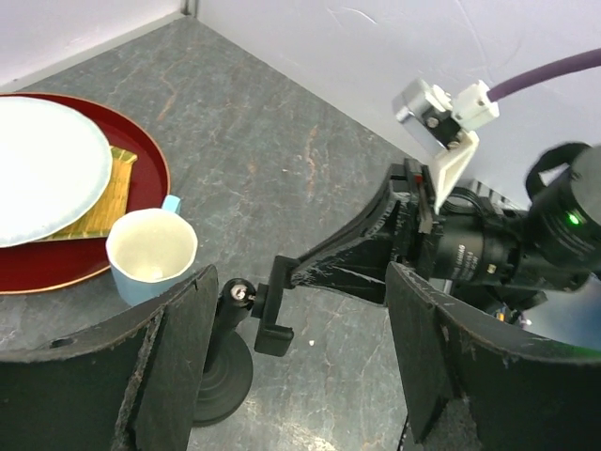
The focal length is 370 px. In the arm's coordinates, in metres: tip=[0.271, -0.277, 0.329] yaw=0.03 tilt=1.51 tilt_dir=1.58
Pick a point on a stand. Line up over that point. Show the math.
Stand: pixel (222, 371)
Going straight down, the gripper lands at: (221, 408)
Gap right in the image ≈ -0.004 m
Gap up in the image ≈ 0.035 m
Image right, in the arm's axes = (cos(yaw), sin(yaw)) = (cos(0.03), sin(0.03)) = (1.000, 0.030)
Image up, in the arm's axes = (-sin(yaw), cos(yaw)) = (-0.030, 1.000)
Move = gap right * image right + gap up * image up = -0.004 * (1.000, 0.030) + 0.035 * (-0.030, 1.000) = (-0.005, 0.035) m
New position = tip + move = (0.271, -0.277) + (-0.005, 0.035) = (0.266, -0.242) m
Length of the move = sqrt((-0.005)^2 + 0.035^2) = 0.035 m
Lined up before the move (within 0.02 m)? 0.035 >= 0.02, so no
